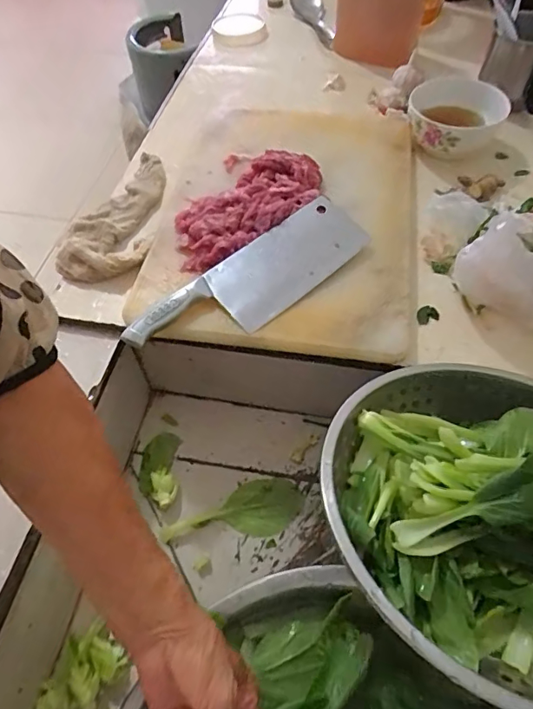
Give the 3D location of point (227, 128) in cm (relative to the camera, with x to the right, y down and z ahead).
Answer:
(-6.1, -35.0, 74.9)

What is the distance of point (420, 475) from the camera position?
1.300 feet

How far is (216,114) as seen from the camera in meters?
0.778

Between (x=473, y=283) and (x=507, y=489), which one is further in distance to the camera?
(x=473, y=283)

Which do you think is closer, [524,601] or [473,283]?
[524,601]

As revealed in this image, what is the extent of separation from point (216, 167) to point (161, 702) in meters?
0.604

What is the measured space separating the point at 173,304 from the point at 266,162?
0.249 m

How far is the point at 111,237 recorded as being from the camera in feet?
1.994

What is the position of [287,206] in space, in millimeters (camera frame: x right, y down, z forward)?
(25, -175, 573)

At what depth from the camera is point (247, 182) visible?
0.622 meters

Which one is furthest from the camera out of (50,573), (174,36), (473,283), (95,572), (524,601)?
(174,36)

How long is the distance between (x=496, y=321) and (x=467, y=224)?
0.127 m

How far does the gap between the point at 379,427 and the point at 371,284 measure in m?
0.176

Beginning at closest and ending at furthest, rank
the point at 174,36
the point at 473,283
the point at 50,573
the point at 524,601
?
the point at 524,601
the point at 50,573
the point at 473,283
the point at 174,36

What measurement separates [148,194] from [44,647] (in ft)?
1.760

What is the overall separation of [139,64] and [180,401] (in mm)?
849

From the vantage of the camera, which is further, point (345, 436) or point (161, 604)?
point (345, 436)

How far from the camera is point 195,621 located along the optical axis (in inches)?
13.31

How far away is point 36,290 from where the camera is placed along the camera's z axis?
1.064 ft

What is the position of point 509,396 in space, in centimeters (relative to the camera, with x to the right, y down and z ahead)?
(24.3, 4.2, 48.6)

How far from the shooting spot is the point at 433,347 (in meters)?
0.512

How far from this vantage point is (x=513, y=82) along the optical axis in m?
0.759

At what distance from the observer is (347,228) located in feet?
1.865
